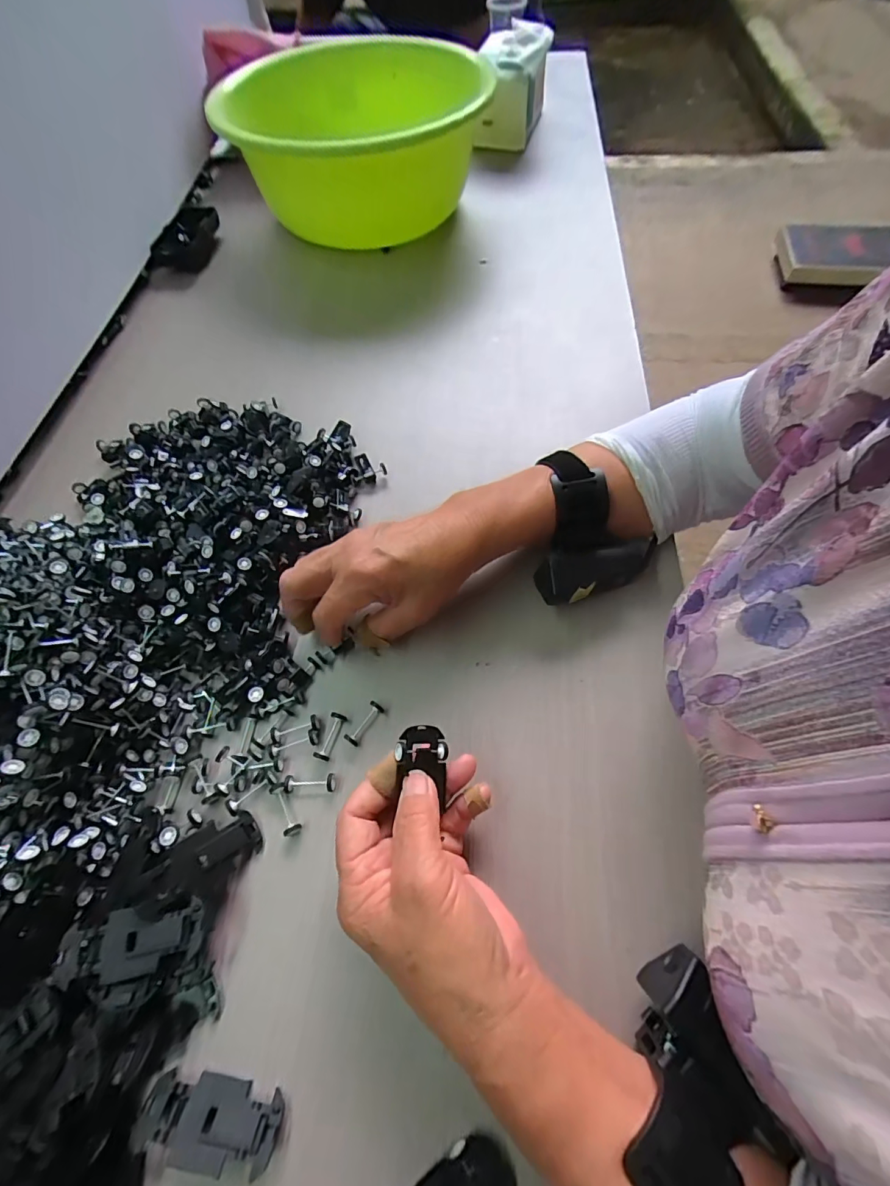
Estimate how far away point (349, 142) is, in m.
0.558
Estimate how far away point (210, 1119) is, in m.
0.209
